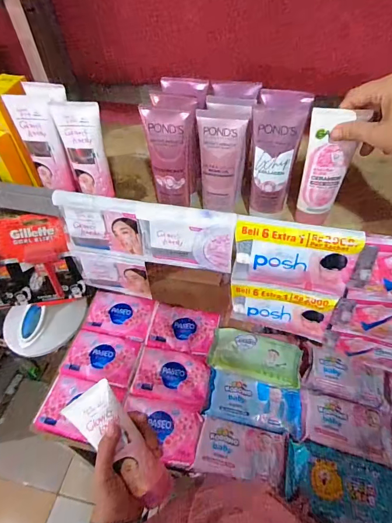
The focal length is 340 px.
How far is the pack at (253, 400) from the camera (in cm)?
65.7
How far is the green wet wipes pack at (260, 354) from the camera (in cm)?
68.9
